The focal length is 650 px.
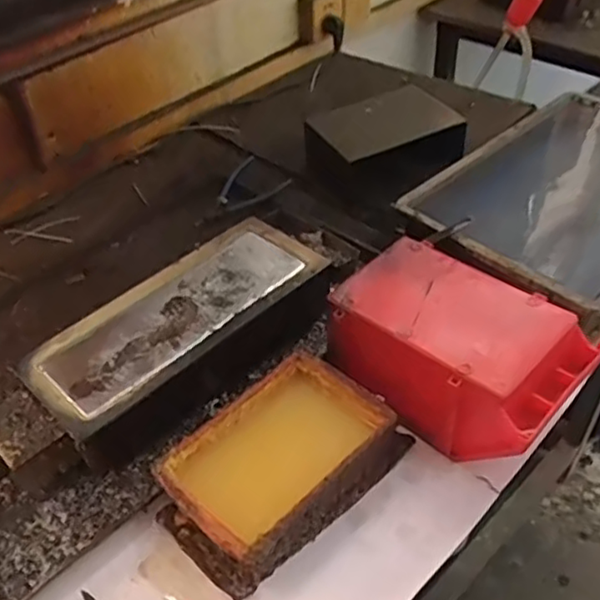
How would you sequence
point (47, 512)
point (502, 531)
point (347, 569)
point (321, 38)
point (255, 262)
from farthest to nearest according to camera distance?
point (321, 38), point (502, 531), point (255, 262), point (47, 512), point (347, 569)

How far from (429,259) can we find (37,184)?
702mm

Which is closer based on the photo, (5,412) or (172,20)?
(5,412)

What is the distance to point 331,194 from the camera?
106.9 centimetres

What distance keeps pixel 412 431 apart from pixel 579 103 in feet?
2.337

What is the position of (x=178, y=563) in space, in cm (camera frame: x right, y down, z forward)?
(-11.0, 24.0, 58.4)

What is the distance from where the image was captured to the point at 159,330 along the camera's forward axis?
68.7 centimetres

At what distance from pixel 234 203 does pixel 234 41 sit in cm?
49.3

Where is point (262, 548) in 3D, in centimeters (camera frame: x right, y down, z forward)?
(-3.0, 20.2, 52.2)

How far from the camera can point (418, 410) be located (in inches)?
25.80

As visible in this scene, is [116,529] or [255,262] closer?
[116,529]

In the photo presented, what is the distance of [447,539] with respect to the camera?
586 mm

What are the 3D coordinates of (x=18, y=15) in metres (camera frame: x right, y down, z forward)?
(-0.425, -0.430, 0.978)

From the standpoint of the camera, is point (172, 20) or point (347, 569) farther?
point (172, 20)

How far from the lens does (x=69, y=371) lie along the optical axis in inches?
25.79

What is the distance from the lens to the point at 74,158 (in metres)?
1.111

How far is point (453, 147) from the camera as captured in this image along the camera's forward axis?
3.333ft

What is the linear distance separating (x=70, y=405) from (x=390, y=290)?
0.338m

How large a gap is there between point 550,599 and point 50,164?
1260 mm

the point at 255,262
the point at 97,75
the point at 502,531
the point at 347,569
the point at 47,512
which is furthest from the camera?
the point at 502,531

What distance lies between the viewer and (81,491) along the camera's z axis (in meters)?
0.640

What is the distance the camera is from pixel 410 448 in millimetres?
649

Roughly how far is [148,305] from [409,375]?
0.295m
